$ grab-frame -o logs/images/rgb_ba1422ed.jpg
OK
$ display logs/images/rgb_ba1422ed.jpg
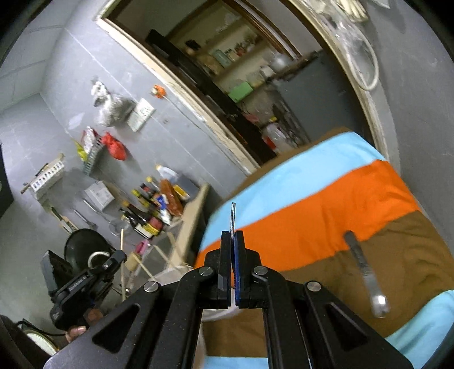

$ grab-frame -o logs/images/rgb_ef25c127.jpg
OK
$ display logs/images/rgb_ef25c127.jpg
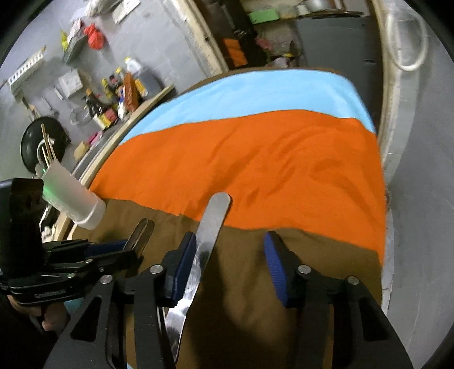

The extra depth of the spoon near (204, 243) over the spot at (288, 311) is 2.1 inches.
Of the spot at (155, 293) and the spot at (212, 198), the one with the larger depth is the spot at (212, 198).
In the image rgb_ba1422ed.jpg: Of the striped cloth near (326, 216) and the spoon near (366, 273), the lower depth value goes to the spoon.
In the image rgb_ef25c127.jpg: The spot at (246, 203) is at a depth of 5.9 inches.
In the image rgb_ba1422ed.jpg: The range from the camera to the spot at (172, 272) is 12.4 inches.
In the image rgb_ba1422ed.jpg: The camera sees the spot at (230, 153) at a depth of 32.3 inches.
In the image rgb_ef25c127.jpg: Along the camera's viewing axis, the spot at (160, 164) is 9.2 inches out.
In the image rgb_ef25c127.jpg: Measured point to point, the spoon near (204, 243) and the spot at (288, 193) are 3.1 inches apart.
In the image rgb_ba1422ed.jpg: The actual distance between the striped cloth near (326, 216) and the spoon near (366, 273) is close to 5.5 inches.
